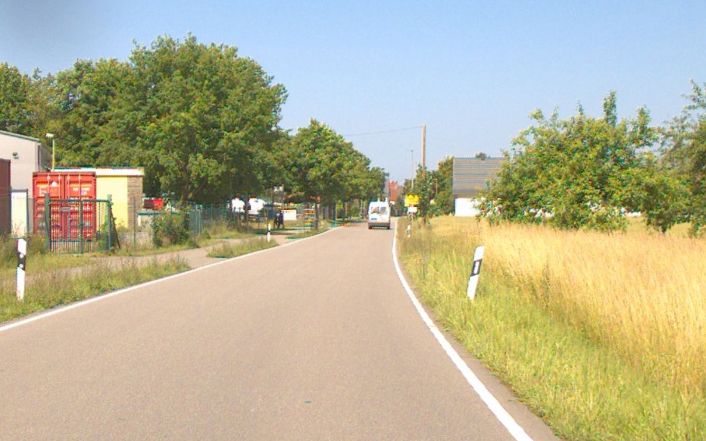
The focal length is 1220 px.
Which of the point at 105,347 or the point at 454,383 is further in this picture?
the point at 105,347

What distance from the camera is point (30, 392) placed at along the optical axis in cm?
1009

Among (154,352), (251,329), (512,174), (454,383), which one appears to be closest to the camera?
(454,383)

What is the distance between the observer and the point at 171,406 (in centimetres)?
959

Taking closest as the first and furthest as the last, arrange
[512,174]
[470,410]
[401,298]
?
[470,410]
[401,298]
[512,174]

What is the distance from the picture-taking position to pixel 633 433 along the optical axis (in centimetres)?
848

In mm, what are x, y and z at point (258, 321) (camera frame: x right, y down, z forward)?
(-1356, 1382, 17456)

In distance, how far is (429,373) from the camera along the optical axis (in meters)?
12.0

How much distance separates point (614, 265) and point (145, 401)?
1104cm

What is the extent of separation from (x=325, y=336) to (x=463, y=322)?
75.9 inches

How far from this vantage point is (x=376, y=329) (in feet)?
53.8

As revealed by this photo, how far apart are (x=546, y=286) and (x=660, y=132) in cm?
3237

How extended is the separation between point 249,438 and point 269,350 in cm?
544

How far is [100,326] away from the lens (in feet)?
53.7

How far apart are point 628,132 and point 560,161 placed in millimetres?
2922

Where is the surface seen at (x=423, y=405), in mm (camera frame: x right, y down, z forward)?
(558, 1411, 9837)

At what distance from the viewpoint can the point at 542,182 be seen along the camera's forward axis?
141ft

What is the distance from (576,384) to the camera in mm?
10748

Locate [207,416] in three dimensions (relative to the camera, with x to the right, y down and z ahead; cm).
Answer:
(-110, 140, 916)

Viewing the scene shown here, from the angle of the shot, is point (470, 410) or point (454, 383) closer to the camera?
point (470, 410)

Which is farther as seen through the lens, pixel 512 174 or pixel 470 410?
pixel 512 174

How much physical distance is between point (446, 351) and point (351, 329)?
2.83 meters

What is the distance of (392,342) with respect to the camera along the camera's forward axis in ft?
48.5
